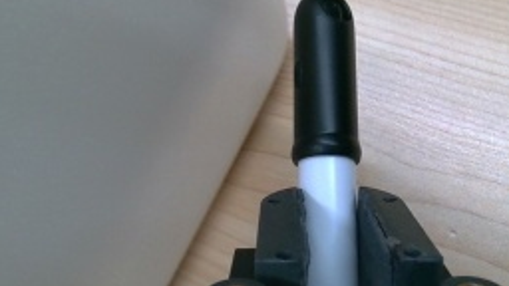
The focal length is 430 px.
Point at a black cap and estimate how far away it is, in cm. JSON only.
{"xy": [327, 82], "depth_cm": 9.5}
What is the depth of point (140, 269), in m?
0.133
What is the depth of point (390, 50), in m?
0.166
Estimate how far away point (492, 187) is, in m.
0.145
